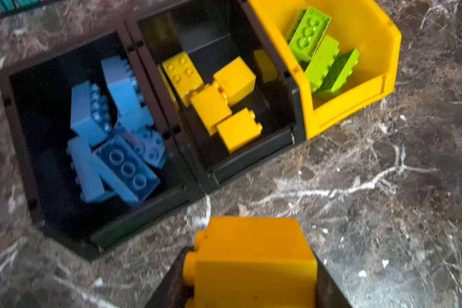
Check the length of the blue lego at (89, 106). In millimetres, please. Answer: close to 67 mm
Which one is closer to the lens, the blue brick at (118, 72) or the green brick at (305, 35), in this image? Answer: The nearer one is the blue brick.
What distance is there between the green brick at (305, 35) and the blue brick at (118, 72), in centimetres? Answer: Roughly 21.0 cm.
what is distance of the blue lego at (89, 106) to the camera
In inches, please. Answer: Looks like 9.0 in.
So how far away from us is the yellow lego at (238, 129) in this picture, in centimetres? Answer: Around 24.5 cm.
